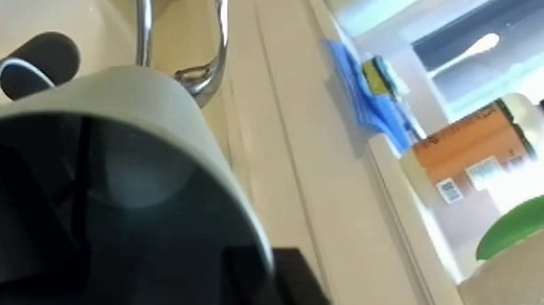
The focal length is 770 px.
(1) From the camera's viewpoint, is the surface at [458, 280] closer in than the surface at [410, 81]? Yes or no?
Solution: yes
(2) From the camera's viewpoint, is the surface at [420, 265] closer in than the surface at [420, 70]? Yes or no?
Solution: yes
(3) From the camera's viewpoint, is the surface at [200, 70] closer in than the surface at [365, 20]? Yes or no?
Solution: yes
(4) What is the depth value of the surface at [468, 29]? Use a full sentence.
Solution: The surface at [468, 29] sits 108.9 cm from the camera.
(5) I need the actual distance from the surface at [468, 29] to the surface at [420, 265], not the on-screen one. Use a full sentence.
Solution: As the crow flies, the surface at [468, 29] to the surface at [420, 265] is 51.7 cm.
(6) So how far is the surface at [200, 70] from the surface at [420, 70]? Use a full sentence.
Solution: The vector from the surface at [200, 70] to the surface at [420, 70] has a length of 29.4 cm.
(7) Determine the distance from the surface at [458, 280] to the surface at [410, 81]. Use a full sentence.
Solution: The surface at [410, 81] lies at a distance from the surface at [458, 280] of about 37.3 cm.
